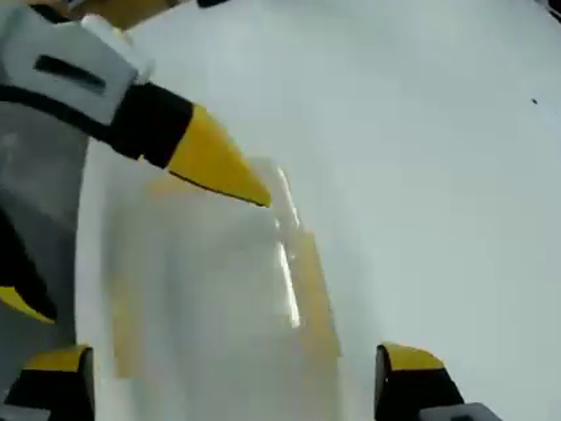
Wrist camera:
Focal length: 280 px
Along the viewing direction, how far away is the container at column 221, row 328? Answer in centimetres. Depth: 19.4 centimeters.
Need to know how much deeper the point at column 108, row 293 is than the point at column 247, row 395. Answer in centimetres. Approximately 4.7 centimeters.
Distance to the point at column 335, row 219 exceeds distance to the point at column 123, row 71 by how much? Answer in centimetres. The point at column 335, row 219 is farther by 14.9 centimeters.
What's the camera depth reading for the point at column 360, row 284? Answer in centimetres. Depth: 19.4 centimeters.
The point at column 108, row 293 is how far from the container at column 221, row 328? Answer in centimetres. They're about 11.7 centimeters apart.
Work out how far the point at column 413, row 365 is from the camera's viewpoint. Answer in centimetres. 7.9 centimeters or so.
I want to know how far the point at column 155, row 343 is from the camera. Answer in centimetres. I'd estimate 19.4 centimeters.
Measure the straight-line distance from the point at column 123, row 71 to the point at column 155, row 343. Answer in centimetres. Around 20.4 centimeters, point to point.
